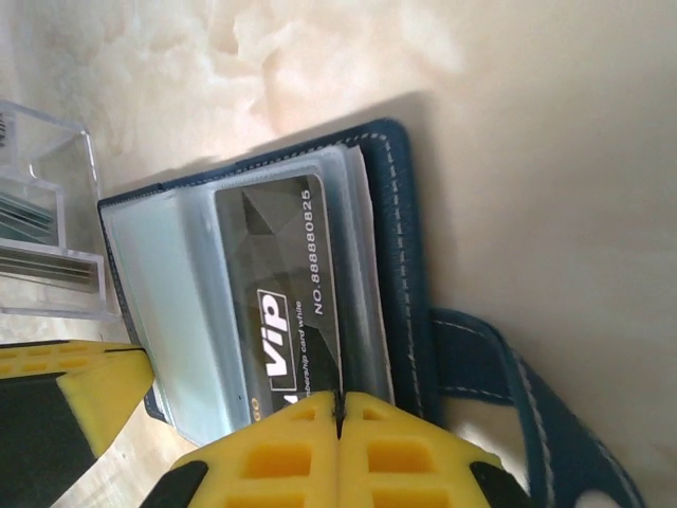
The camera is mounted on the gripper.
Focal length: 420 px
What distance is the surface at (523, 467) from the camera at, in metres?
0.086

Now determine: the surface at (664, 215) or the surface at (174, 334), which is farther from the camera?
surface at (174, 334)

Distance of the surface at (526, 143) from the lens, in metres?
0.075

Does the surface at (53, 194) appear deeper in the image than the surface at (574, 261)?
Yes.

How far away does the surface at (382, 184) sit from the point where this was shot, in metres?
0.086

